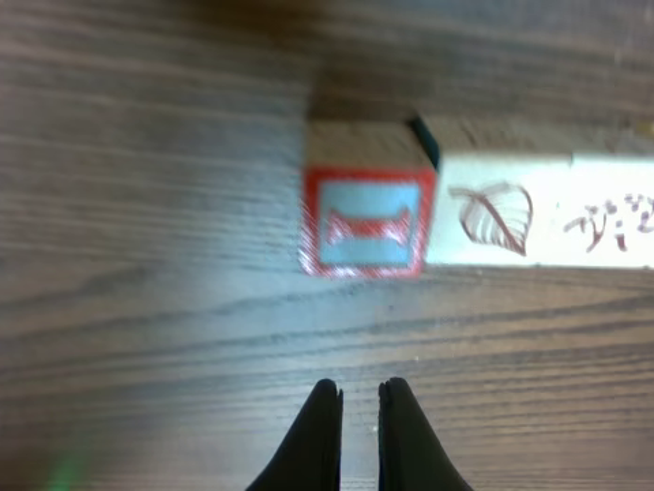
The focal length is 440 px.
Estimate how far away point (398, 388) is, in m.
0.09
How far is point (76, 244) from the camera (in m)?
0.13
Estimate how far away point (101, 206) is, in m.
0.13
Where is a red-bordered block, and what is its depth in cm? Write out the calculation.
Pixel: (367, 206)
Edges: (304, 220), (427, 224)
Apparent size = √((427 − 304)² + (224 − 220)²) = 123 px
Physical size ≈ 2.9 cm
Depth = focal length × physical size ÷ apparent size = 440 × 2.9 ÷ 123 = 10.4 cm
